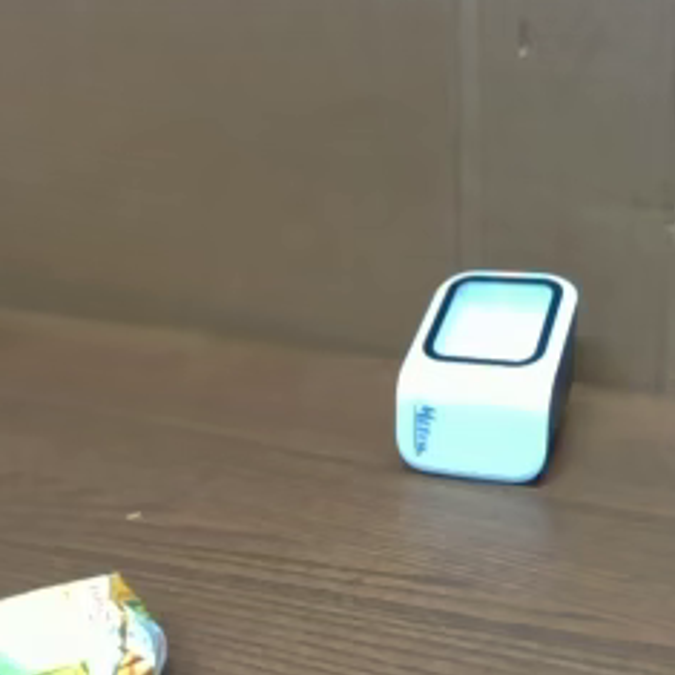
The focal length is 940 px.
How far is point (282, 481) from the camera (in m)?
0.559
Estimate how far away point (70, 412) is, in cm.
68.5
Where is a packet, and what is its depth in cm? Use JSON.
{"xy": [18, 673], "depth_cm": 34.8}
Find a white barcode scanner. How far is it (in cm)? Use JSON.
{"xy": [483, 377], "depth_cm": 52.3}
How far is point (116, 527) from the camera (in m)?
0.523
